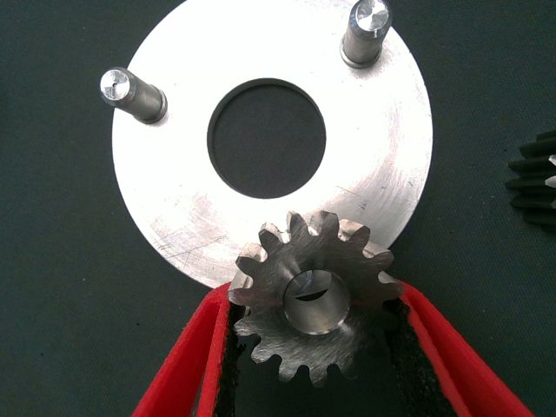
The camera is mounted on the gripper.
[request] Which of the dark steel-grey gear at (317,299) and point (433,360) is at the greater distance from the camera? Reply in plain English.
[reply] Between the dark steel-grey gear at (317,299) and point (433,360), the object deeper in the scene is the dark steel-grey gear at (317,299).
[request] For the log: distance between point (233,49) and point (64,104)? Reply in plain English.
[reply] A straight line from point (233,49) to point (64,104) would be 8.2 cm long.
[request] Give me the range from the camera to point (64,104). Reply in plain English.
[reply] The estimated depth of point (64,104) from the camera is 15.2 cm.
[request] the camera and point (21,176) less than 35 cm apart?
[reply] yep
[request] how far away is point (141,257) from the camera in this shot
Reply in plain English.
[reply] The z-distance from the camera to point (141,257) is 15.1 cm.
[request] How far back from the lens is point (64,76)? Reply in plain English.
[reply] Relative to the camera, point (64,76) sits at a depth of 15.2 cm.
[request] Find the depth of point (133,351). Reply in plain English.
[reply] The z-distance from the camera to point (133,351) is 15.4 cm.
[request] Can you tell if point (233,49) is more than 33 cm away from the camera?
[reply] nope
